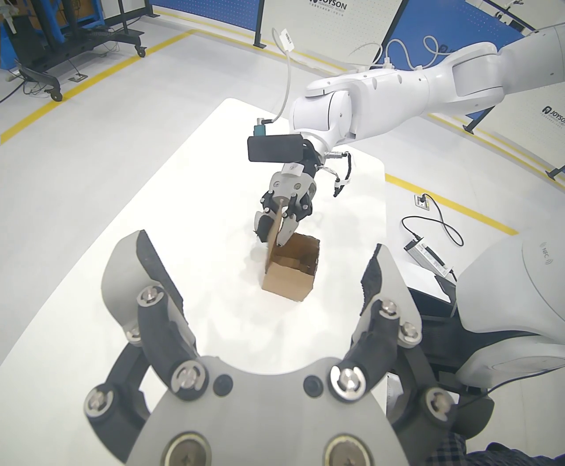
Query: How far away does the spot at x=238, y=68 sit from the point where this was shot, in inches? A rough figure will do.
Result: ~85 inches
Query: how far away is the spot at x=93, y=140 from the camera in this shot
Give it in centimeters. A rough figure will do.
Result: ~128 centimeters
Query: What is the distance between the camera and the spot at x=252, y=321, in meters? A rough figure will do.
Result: ~0.36 meters
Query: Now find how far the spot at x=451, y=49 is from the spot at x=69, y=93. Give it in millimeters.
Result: ~3629 millimeters
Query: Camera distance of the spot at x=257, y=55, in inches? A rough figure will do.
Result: ~95 inches
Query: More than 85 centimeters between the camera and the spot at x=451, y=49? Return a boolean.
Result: True
